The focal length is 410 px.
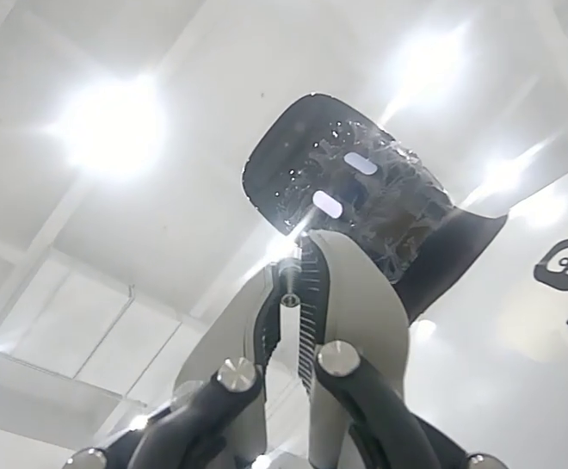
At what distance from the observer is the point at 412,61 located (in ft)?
12.389

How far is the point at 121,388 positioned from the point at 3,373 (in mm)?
1473

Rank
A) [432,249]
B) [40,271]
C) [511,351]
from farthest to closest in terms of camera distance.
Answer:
1. [40,271]
2. [432,249]
3. [511,351]

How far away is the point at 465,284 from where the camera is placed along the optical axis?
0.930 feet

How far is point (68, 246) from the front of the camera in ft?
14.528

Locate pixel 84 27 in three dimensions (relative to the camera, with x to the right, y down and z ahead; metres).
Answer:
(-1.697, -1.830, 3.607)

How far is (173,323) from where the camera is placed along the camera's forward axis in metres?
4.781

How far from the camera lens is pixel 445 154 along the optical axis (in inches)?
168.65

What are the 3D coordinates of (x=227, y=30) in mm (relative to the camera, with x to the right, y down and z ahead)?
(-422, -1739, 3548)

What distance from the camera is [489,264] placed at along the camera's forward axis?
0.273 metres

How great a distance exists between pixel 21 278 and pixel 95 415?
225.5 cm

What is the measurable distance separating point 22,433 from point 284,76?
5403 millimetres

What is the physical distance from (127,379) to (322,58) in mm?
4351

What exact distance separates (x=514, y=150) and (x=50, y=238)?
4900 mm

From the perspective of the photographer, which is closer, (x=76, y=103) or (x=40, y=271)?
(x=76, y=103)

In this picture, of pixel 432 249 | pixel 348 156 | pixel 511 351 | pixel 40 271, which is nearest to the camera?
pixel 511 351

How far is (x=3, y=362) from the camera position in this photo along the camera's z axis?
4.835 meters

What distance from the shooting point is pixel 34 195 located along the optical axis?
4265mm

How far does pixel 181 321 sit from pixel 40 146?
7.785ft

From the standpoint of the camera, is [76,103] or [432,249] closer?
[432,249]

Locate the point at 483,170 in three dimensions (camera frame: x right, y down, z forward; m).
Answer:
(2.157, -0.681, 4.350)

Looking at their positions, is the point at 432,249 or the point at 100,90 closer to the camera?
the point at 432,249

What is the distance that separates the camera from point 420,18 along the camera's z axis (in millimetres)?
3617
